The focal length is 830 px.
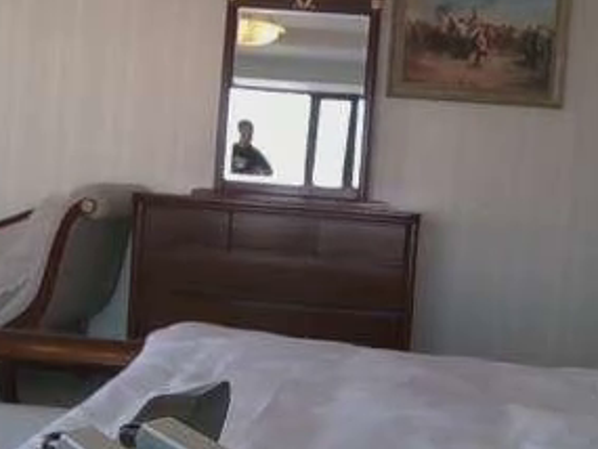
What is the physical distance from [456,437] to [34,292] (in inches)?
91.62

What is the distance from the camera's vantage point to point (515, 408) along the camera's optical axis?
1351 millimetres

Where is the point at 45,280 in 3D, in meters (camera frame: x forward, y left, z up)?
(3.172, 0.936, -0.206)

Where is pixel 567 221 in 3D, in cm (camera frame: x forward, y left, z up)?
(363.6, -121.0, 1.4)

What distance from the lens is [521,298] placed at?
3.675 meters

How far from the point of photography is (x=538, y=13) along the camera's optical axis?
141.91 inches

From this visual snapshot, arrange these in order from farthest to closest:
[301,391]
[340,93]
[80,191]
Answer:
[340,93] → [80,191] → [301,391]

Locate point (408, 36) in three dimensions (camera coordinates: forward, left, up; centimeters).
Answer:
(367.9, -49.3, 84.5)

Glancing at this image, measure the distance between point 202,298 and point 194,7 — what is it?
4.457 feet

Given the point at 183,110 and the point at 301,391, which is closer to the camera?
the point at 301,391

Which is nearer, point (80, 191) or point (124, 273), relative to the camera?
point (80, 191)

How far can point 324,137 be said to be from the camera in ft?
12.205

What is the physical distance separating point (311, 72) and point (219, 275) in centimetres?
102.3

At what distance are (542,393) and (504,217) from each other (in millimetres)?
2273

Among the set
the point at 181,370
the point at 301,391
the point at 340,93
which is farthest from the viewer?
the point at 340,93

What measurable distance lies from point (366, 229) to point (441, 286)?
0.639 m

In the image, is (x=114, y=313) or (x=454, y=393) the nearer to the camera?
(x=454, y=393)

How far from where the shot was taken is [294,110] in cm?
372.8

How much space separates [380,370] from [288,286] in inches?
70.92

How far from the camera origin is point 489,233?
3682 millimetres

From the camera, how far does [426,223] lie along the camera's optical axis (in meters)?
3.715

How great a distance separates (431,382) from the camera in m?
1.479

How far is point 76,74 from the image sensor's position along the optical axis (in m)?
3.876
